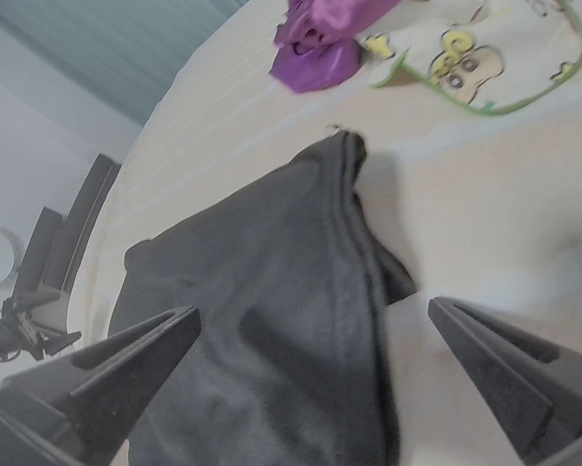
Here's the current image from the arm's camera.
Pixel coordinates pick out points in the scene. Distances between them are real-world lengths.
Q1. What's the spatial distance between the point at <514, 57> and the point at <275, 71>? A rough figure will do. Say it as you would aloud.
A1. two hundred twenty-two millimetres

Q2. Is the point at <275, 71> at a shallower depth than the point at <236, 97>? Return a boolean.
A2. true

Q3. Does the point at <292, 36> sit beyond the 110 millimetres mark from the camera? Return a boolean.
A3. true

